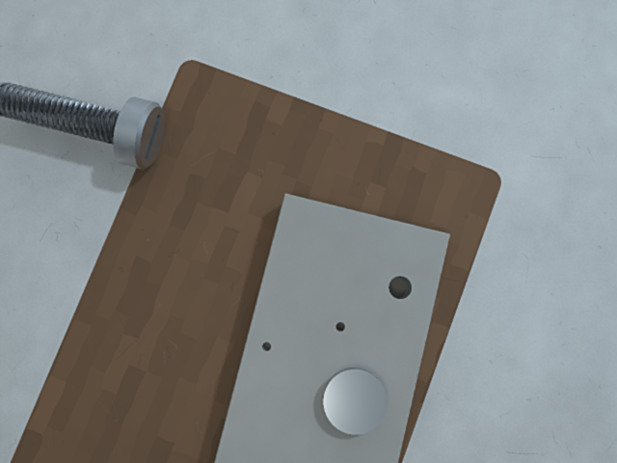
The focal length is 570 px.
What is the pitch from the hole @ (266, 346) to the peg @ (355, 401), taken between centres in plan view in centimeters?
5.3
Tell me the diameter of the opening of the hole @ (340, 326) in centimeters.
0.5
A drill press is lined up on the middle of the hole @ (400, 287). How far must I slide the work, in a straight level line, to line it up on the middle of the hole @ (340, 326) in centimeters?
3.8
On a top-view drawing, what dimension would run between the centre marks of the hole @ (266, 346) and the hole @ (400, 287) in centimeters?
7.7
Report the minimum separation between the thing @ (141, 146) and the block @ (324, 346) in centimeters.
8.0
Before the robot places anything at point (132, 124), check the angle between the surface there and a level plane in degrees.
1
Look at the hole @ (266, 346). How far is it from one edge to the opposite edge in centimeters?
0.5
